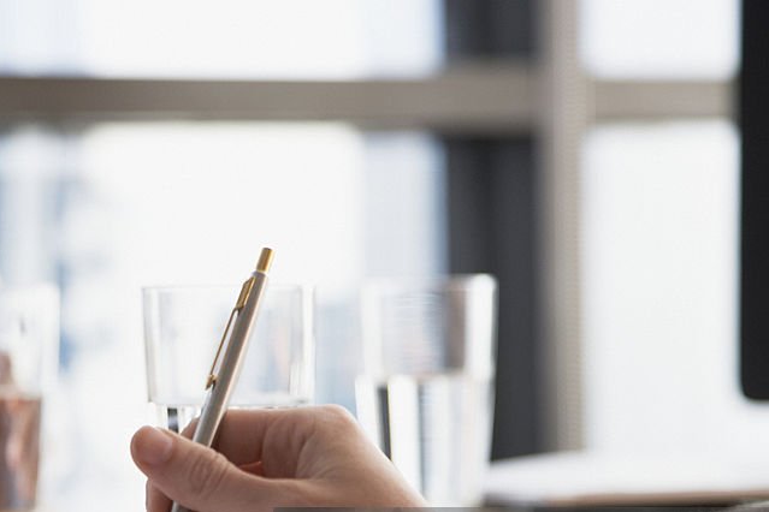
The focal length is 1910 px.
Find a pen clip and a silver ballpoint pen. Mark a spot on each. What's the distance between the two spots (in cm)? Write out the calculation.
Pen clip: at (230, 328), depth: about 69.9 cm
Silver ballpoint pen: at (217, 399), depth: about 68.4 cm
Gap in the image plane: about 2.6 cm
Depth gap = 69.9 - 68.4 = 1.5 cm
Distance = sqrt(gap in the image plane^2 + depth gap^2) = sqrt(2.6^2 + 1.5^2) = 3.0 cm
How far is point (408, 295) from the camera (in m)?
0.987
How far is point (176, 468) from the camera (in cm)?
65.1
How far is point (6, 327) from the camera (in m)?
0.989
